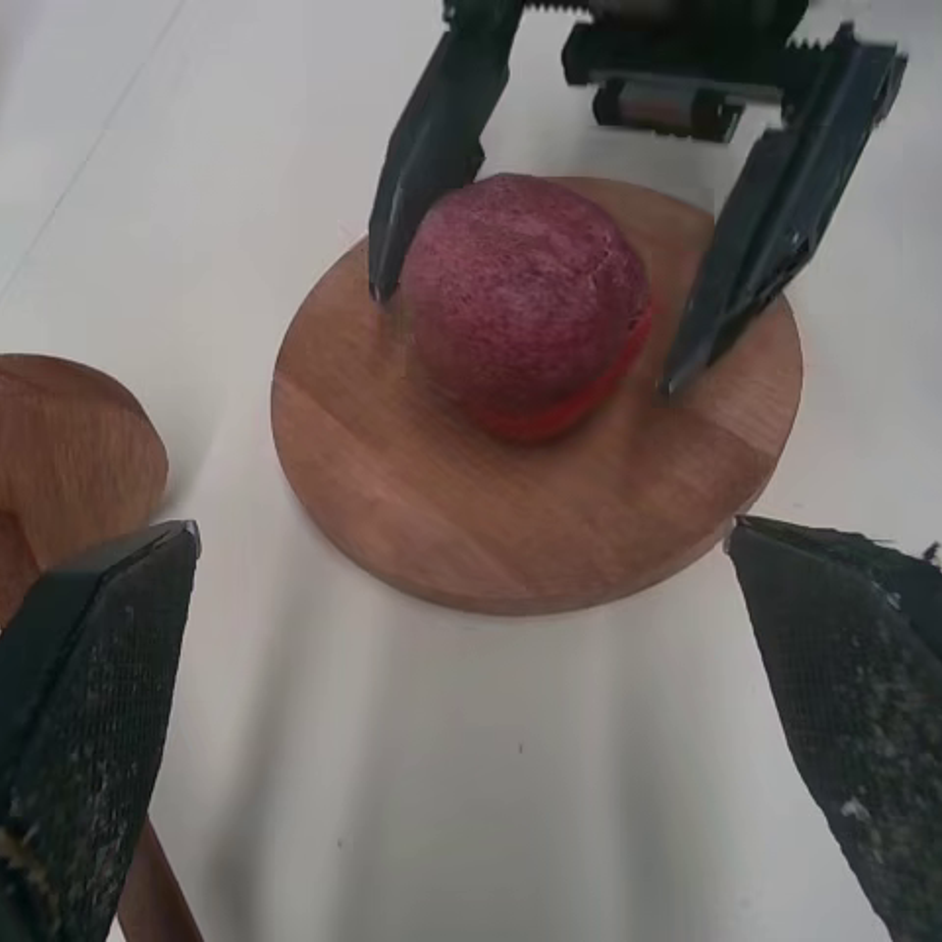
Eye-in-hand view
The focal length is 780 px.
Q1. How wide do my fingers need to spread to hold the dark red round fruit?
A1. ~56 mm

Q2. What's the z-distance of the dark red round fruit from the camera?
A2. ~161 mm

